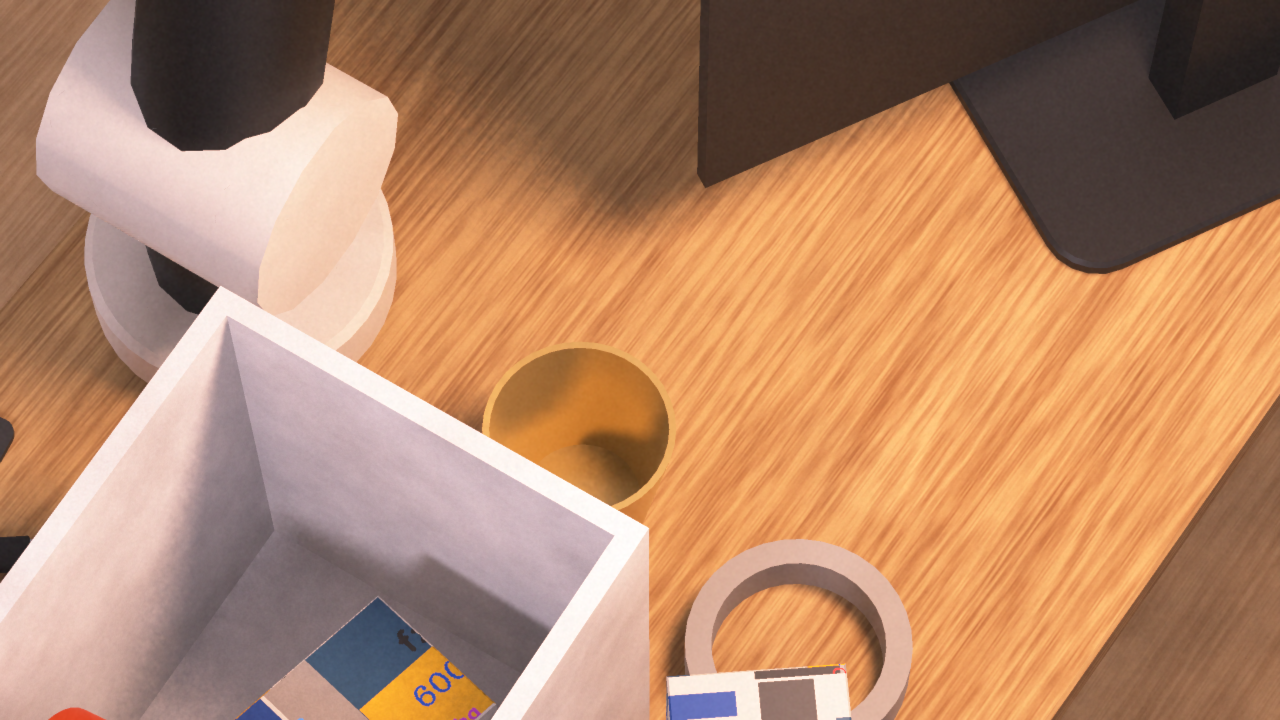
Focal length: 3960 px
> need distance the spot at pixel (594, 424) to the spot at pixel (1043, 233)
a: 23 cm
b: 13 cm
a
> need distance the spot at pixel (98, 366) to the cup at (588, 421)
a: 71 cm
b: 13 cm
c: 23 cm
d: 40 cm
c
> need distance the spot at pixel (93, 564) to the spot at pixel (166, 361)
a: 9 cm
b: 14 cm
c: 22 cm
a
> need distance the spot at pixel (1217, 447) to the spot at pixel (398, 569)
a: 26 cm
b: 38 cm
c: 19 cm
b
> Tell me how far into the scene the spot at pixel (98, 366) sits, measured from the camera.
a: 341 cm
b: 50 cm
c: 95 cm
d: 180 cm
d
